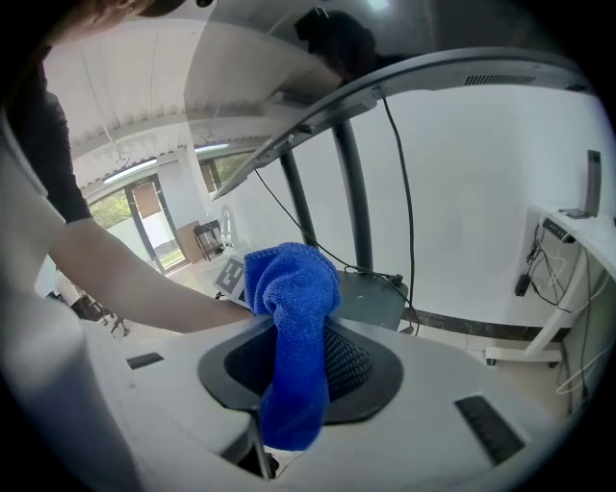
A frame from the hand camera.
The distance from the camera to the bright blue terry cloth @ (292, 316) is 85 mm.
Along the camera's viewing axis, the spot at (192, 223) is 2656 mm out.
Checking the spot at (374, 244) against the spot at (255, 264), the one with less depth is the spot at (255, 264).
The bright blue terry cloth @ (292, 316) lies at a distance from the spot at (345, 342) of about 35 mm.
The camera sees the spot at (179, 211) at a depth of 2515 mm.
The camera is separated from the spot at (345, 342) by 72 mm.
